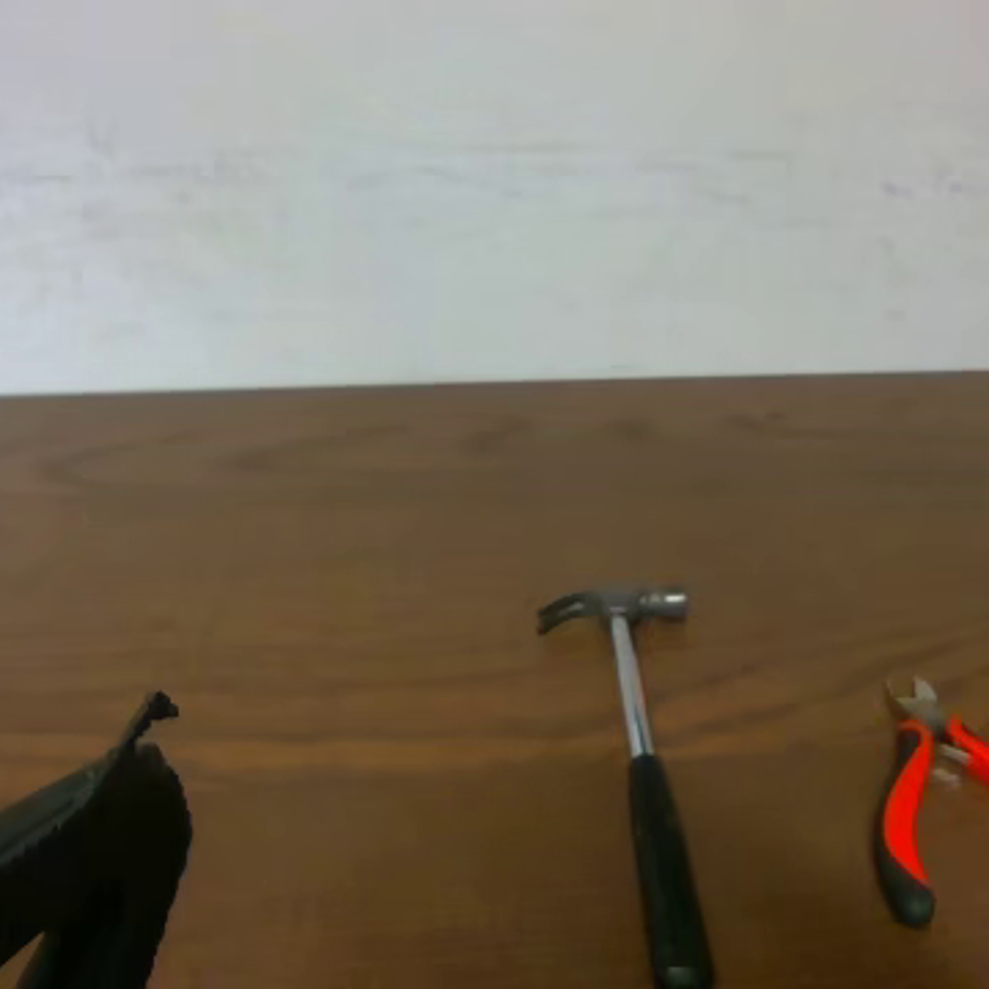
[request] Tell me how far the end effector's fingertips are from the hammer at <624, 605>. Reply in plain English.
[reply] Right now, the hammer at <624, 605> is 29.3 centimetres from the gripper tips.
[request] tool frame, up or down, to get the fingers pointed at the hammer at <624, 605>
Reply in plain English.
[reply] To aim directly at the hammer at <624, 605>, the end effector must shift, in its own frame, down.
